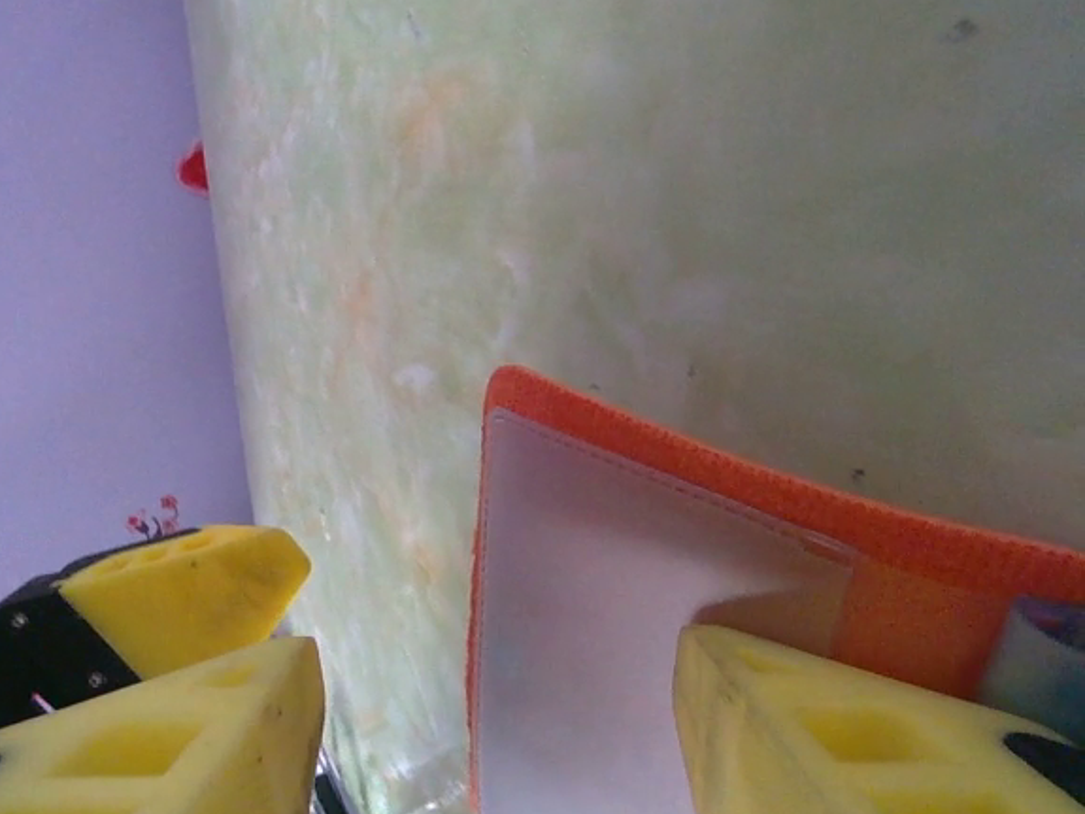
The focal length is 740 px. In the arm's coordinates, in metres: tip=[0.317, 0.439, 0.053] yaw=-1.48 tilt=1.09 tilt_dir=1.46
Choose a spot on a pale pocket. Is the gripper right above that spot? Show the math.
Pale pocket: pixel (633, 624)
Going straight down, the gripper lands at: (637, 618)
Gap right in the image ≈ -0.001 m
Gap up in the image ≈ -0.002 m
Image right, in the arm's axes = (cos(yaw), sin(yaw)) = (cos(-1.48), sin(-1.48)) = (0.091, -0.996)
Image up, in the arm's axes = (-sin(yaw), cos(yaw)) = (0.996, 0.091)
Move = gap right × image right + gap up × image up = -0.001 × (0.091, -0.996) + (-0.002) × (0.996, 0.091) = (-0.002, 0.001) m
New position = tip + move = (0.317, 0.439) + (-0.002, 0.001) = (0.315, 0.440) m
Distance to move = √((-0.002)² + 0.001²) = 0.002 m
Lined up (within 0.02 m)? 0.002 < 0.02, so yes
